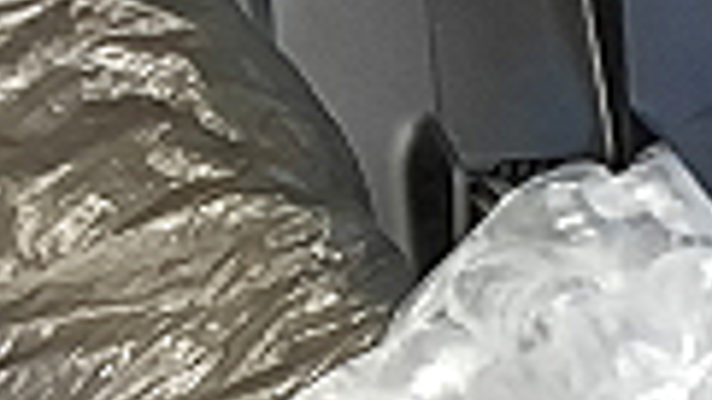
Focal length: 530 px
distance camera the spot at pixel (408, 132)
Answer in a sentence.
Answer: As far as I can tell, the spot at pixel (408, 132) is 0.425 m from the camera.
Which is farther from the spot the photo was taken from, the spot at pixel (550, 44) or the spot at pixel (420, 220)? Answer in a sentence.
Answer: For the spot at pixel (550, 44) versus the spot at pixel (420, 220), the deeper object is the spot at pixel (550, 44).
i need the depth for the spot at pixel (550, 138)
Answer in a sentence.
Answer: The distance between the lens and the spot at pixel (550, 138) is 0.492 m.
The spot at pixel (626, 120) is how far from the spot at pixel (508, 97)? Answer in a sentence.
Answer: The distance from the spot at pixel (508, 97) to the spot at pixel (626, 120) is 0.114 m.
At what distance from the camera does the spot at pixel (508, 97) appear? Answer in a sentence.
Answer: The spot at pixel (508, 97) sits 0.484 m from the camera.
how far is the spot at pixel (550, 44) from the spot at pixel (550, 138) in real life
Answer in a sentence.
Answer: In the real scene, the spot at pixel (550, 138) and the spot at pixel (550, 44) are separated by 0.091 m, point to point.
